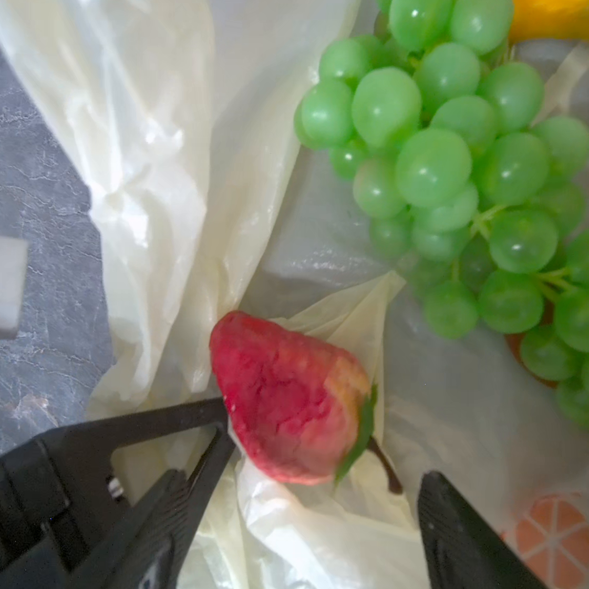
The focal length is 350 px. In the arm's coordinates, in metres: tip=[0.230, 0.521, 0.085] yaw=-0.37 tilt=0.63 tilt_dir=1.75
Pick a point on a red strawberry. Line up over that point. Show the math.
Red strawberry: at (286, 395)
Going straight down, the gripper lands at: (333, 443)
Gap right in the image ≈ -0.017 m
Gap up in the image ≈ 0.015 m
Image right, in the arm's axes = (cos(yaw), sin(yaw)) = (cos(-0.37), sin(-0.37)) = (0.932, -0.362)
Image up, in the arm's axes = (-sin(yaw), cos(yaw)) = (0.362, 0.932)
Move = gap right × image right + gap up × image up = -0.017 × (0.932, -0.362) + 0.015 × (0.362, 0.932) = (-0.010, 0.020) m
Goal = tip + move = (0.230, 0.521) + (-0.010, 0.020) = (0.220, 0.541) m
Length of the move = √((-0.010)² + 0.020²) = 0.022 m
Lined up already (within 0.02 m)? 0.022 ≥ 0.02, so no
